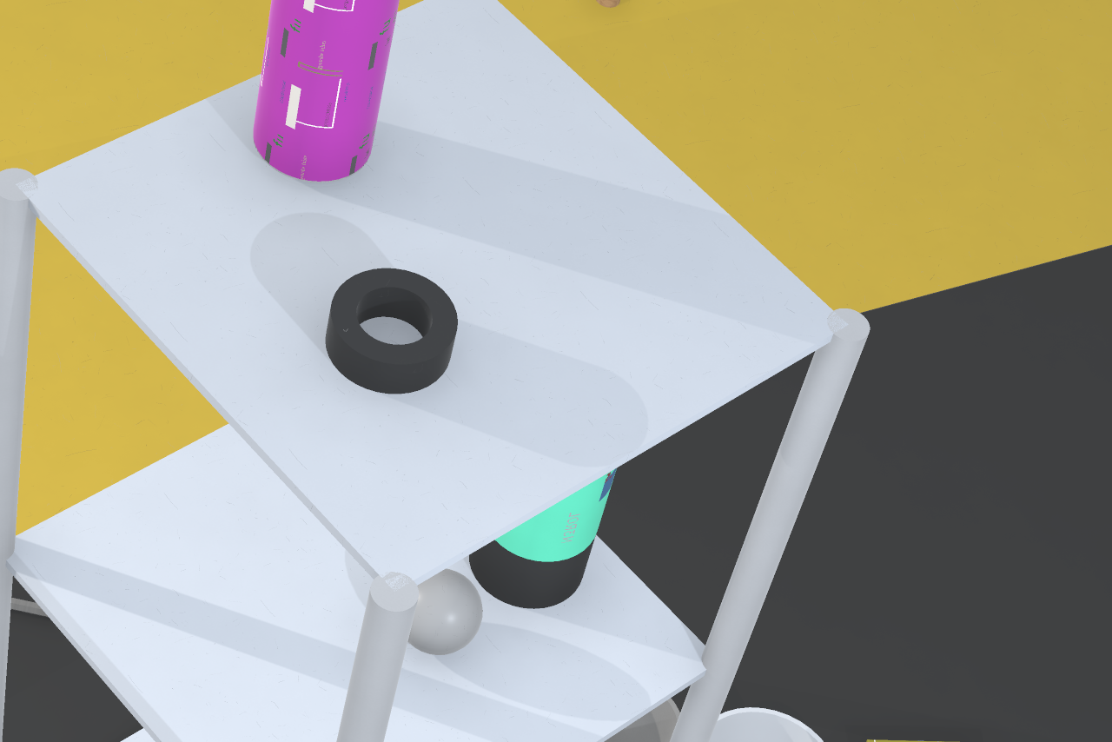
checking depth order, the spot at pixel (161, 325) or the ball near (446, 613) nearer the camera?
the spot at pixel (161, 325)
depth check: the spot at pixel (1014, 255) beyond the spot at pixel (673, 709)? Answer yes or no.
yes
Say which is nearer to the lens: the spot at pixel (1065, 65) or the spot at pixel (777, 730).
the spot at pixel (777, 730)
Give me the depth of the spot at pixel (479, 329). Measure in metres. A rough figure will do.
1.2 m
